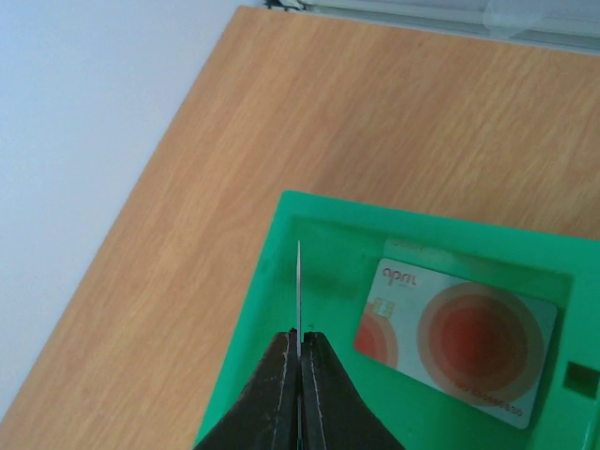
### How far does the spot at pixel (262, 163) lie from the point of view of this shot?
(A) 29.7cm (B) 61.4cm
(A)

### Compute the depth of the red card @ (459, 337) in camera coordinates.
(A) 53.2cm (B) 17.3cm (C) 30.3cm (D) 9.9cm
(B)

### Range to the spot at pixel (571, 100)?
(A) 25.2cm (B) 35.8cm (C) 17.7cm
(C)

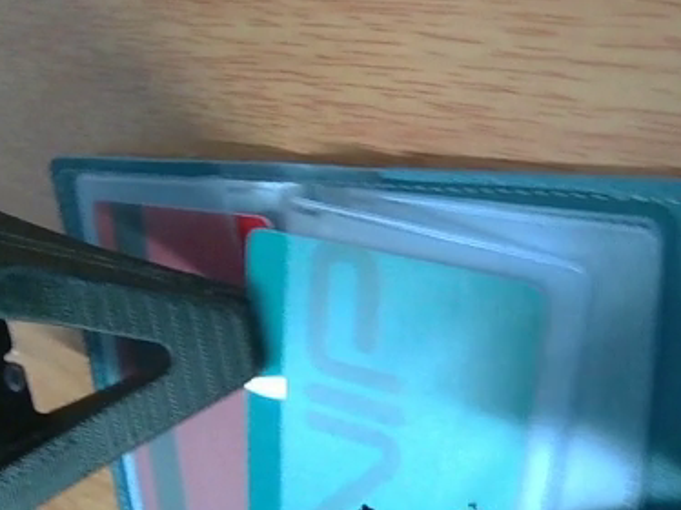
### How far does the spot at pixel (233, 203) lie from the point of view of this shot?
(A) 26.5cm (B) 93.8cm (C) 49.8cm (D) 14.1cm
(D)

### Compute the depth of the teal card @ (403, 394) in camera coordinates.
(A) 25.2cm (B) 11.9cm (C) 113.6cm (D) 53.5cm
(B)

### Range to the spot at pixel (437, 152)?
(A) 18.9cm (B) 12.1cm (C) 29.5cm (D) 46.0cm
(B)

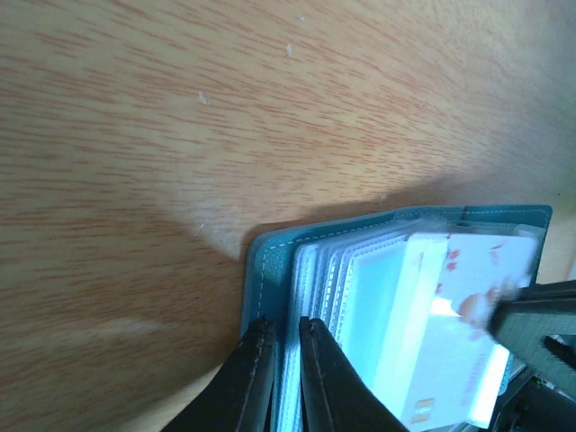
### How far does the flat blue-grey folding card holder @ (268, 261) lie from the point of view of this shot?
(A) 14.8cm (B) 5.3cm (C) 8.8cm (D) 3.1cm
(C)

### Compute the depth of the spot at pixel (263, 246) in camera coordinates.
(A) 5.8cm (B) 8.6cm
(B)

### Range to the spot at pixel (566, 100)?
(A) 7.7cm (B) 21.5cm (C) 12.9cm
(B)

